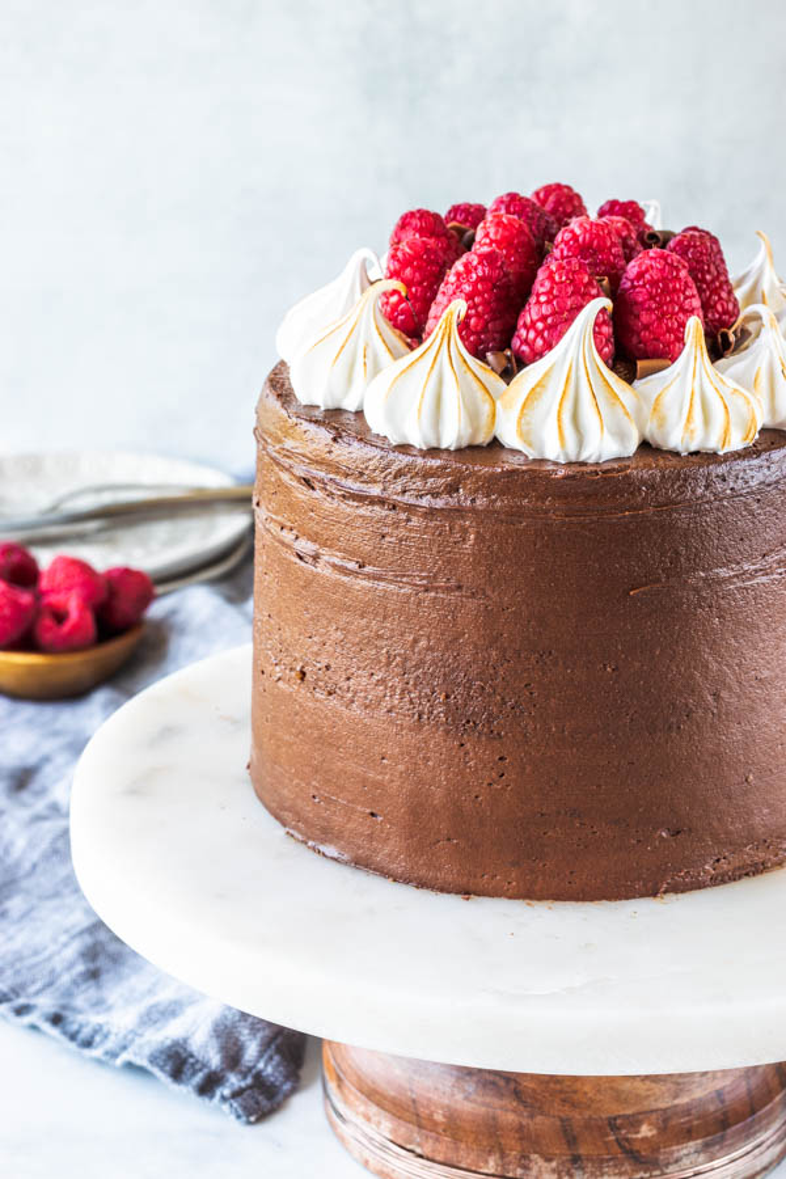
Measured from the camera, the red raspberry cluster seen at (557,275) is 51 cm away.
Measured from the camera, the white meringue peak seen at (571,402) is 50 cm away.
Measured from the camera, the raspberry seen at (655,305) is 52 cm away.
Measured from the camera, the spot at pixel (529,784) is 52 cm away.
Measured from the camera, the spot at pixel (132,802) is 57 cm away.
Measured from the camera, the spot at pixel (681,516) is 51 cm away.
